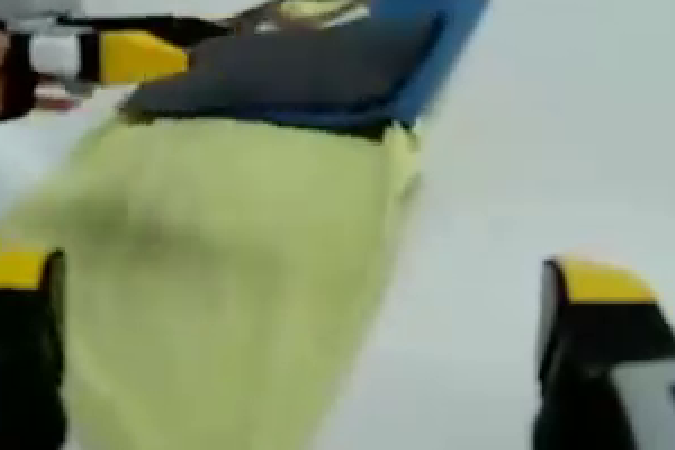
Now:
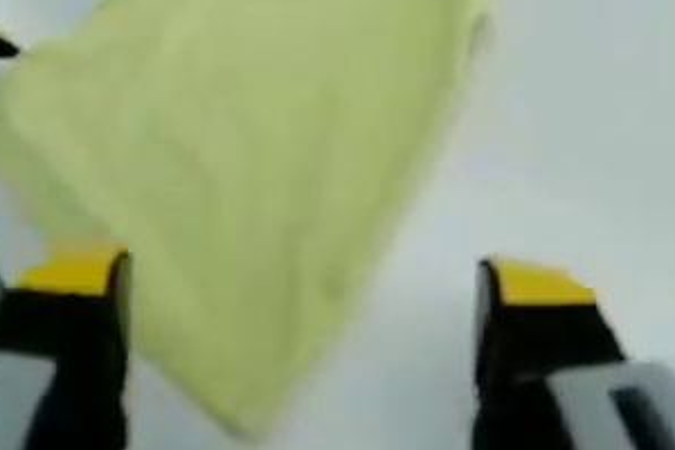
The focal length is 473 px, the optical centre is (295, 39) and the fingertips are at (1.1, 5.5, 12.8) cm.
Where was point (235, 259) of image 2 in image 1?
[198, 416]
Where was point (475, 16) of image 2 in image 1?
[406, 181]
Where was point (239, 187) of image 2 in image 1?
[198, 353]
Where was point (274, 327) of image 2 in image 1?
out of view
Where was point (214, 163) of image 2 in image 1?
[176, 329]
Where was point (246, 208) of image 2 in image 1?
[206, 373]
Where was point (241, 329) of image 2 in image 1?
out of view
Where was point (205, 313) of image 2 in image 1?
out of view
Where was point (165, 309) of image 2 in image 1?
out of view
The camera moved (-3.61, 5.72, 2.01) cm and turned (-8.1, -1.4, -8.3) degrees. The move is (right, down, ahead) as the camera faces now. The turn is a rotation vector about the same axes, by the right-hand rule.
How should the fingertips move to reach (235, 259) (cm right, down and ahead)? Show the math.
In image 1: (198, 416)
Lens distortion: too large to triangulate
Depth by eye ~ 15.9 cm
Right of the camera ~ -2.2 cm
Down from the camera ~ 8.1 cm
Offset = (right, down, depth) - fingertips = (-2.2, 8.1, 15.9) - (1.1, 5.5, 12.8) = (-3.3, 2.6, 3.1) cm
If I closed now, would that point be between the fingertips? no
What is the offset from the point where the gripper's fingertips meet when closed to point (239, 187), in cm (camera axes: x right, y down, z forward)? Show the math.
In image 1: (198, 353)
Lens distortion: too large to triangulate
Depth by eye ~ 19.0 cm
Right of the camera ~ -2.3 cm
Down from the camera ~ 6.2 cm
Offset = (right, down, depth) - fingertips = (-2.3, 6.2, 19.0) - (1.1, 5.5, 12.8) = (-3.4, 0.7, 6.2) cm
If I closed now, would that point be between the fingertips? no
